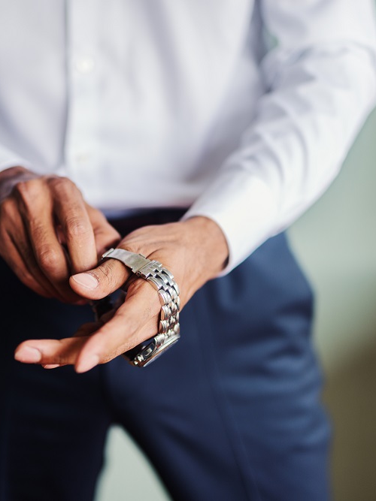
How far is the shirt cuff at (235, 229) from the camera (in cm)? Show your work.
Opposite edges: (255, 176), (217, 276)
True span: about 9.8 cm
Apparent span = sqrt((255 - 217)^2 + (276 - 176)^2) = 107 px
Focal length: about 1040 px
Depth = focal length * true span / apparent span = 1040 * 9.8 / 107 = 95.3 cm
